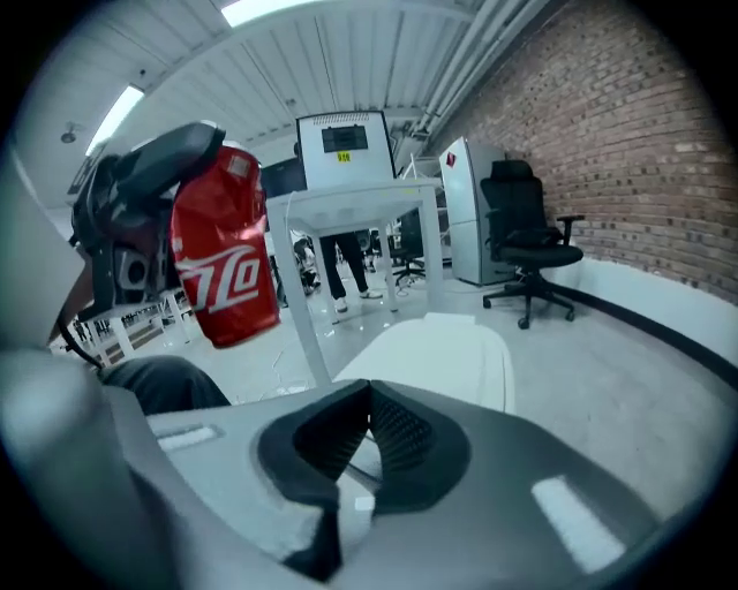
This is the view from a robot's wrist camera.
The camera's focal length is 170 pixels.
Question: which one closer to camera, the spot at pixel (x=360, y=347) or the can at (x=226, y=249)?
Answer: the can at (x=226, y=249)

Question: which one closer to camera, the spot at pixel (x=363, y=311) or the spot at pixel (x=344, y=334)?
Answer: the spot at pixel (x=344, y=334)

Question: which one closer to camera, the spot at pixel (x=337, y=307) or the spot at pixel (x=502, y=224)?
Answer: the spot at pixel (x=502, y=224)

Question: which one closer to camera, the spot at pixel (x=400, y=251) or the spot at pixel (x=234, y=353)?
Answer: the spot at pixel (x=234, y=353)

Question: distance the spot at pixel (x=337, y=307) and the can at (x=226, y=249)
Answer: 160.2 cm

